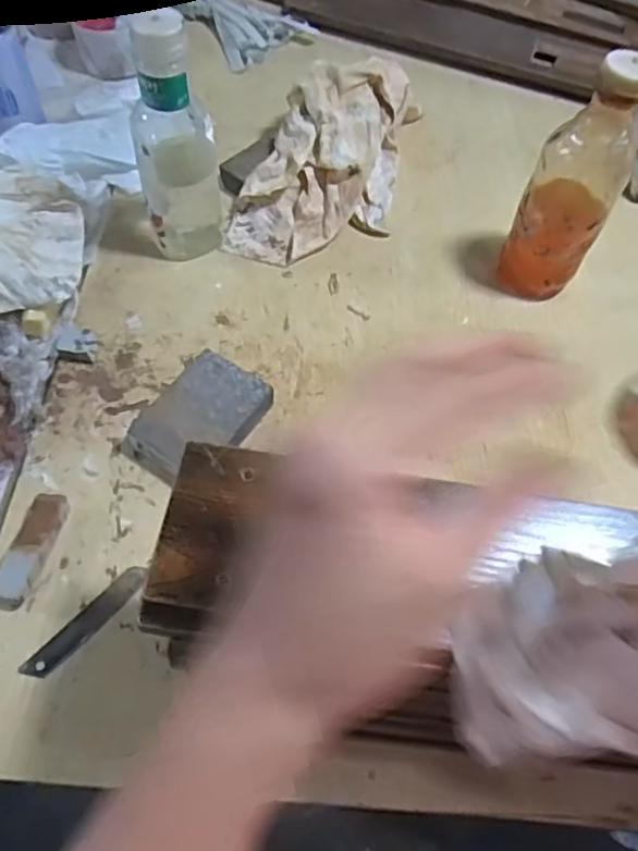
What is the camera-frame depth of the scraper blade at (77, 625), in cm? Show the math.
Edge pixels: (29, 676), (146, 569)
Real size parallel to the image plane: about 10.8 cm
Apparent size = sqrt((146 - 29)^2 + (676 - 569)^2) = 159 px
Focal length: about 680 px
Depth = focal length * real size / apparent size = 680 * 10.8 / 159 = 46.2 cm
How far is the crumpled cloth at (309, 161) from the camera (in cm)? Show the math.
Edge pixels: (335, 64), (281, 267)
Real size parallel to the image plane: about 20.4 cm
Apparent size = sqrt((335 - 281)^2 + (267 - 64)^2) = 210 px
Depth = focal length * real size / apparent size = 680 * 20.4 / 210 = 66.1 cm
